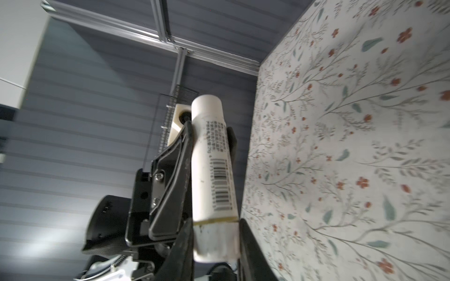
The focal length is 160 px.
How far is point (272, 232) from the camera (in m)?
0.428
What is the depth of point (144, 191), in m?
0.144
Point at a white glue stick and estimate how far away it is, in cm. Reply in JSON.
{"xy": [214, 205], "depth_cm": 7.8}
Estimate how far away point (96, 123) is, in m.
0.655
